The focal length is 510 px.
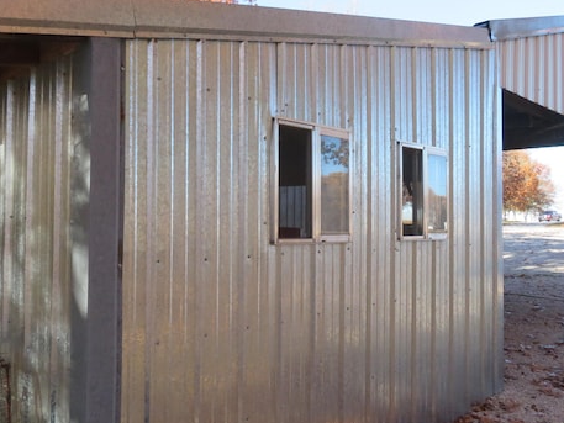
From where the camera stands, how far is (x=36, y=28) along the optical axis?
7.70 feet

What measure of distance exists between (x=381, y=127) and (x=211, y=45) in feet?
6.00

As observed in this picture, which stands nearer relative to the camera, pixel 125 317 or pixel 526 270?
pixel 125 317

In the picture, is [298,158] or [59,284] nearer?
[59,284]

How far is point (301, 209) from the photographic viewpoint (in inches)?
142

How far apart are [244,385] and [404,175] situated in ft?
8.04

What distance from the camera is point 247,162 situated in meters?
3.12

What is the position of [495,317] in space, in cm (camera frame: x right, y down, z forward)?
(241, 121, 599)

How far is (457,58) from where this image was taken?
17.7ft

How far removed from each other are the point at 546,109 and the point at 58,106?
22.3ft

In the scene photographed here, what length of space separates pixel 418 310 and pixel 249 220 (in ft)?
7.53

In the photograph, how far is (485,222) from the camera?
19.1 feet

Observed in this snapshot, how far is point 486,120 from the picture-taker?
5.87 metres

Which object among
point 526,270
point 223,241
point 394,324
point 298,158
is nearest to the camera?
point 223,241

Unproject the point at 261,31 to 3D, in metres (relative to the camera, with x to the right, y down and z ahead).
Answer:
(-0.13, -1.12, 3.21)

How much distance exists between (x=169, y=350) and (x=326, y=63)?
2.28 meters

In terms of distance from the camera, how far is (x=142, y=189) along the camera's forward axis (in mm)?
2672

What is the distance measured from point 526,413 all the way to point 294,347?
3.23m

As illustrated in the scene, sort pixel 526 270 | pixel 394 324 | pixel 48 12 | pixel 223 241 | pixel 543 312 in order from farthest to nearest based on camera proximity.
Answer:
pixel 526 270 → pixel 543 312 → pixel 394 324 → pixel 223 241 → pixel 48 12

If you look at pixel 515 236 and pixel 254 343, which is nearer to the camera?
pixel 254 343

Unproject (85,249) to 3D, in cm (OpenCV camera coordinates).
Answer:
(-98, 19, 251)

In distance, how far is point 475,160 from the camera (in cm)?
566

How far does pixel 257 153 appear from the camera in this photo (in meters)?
3.18
